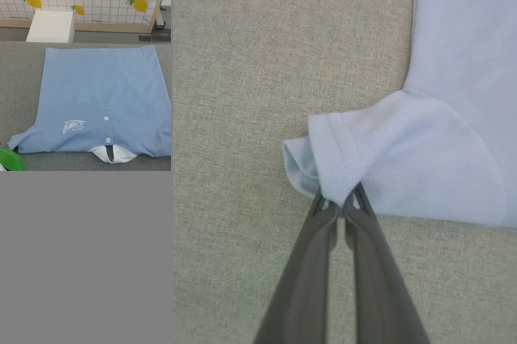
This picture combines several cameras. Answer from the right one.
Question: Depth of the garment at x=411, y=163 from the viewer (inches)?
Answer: 4.7 in.

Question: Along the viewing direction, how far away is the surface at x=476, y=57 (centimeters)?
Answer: 16.7 cm.

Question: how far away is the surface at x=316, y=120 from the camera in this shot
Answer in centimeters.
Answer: 11.1 cm.

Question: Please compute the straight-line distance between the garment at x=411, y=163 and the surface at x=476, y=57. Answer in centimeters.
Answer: 10.9 cm.

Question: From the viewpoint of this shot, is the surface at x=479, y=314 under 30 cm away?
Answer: Yes.

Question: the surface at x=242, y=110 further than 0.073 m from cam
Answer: Yes.

